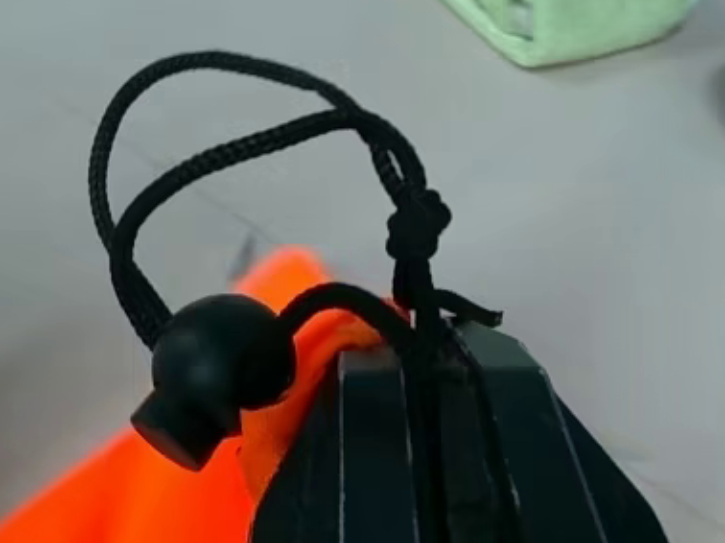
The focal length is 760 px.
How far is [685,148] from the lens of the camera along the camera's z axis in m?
0.36

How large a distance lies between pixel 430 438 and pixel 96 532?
0.17 meters

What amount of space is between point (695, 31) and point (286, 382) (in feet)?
1.40

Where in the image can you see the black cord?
(238, 198)

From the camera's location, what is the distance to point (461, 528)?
6.3cm

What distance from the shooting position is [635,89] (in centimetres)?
39.4

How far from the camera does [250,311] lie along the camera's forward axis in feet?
0.28

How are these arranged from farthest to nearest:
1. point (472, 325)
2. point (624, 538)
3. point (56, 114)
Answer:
1. point (56, 114)
2. point (472, 325)
3. point (624, 538)

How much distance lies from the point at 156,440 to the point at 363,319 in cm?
2.8

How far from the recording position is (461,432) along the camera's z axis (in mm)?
71

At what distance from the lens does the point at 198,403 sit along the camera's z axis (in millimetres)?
81

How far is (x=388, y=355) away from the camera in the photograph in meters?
0.08

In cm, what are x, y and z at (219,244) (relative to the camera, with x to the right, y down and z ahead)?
(-5.7, -1.1, 30.2)

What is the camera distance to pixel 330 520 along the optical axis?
62mm

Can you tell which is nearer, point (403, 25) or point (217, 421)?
point (217, 421)

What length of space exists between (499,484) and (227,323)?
0.03m

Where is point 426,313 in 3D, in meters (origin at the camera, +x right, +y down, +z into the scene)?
(0.008, 0.005, 0.093)

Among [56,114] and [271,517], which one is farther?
[56,114]
